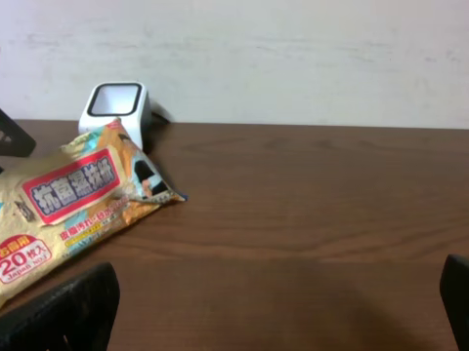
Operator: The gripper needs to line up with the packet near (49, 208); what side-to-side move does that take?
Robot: 21.4 centimetres left
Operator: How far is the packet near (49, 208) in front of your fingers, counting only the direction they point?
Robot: approx. 18.4 centimetres
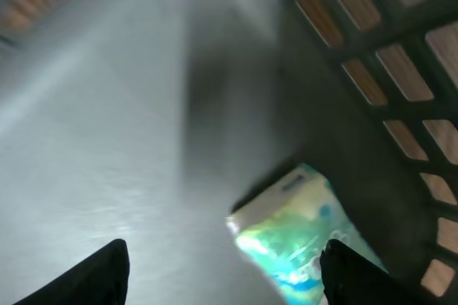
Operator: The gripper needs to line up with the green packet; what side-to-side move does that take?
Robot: 3.1 centimetres right
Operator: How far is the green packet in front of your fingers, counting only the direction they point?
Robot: approx. 3.9 centimetres
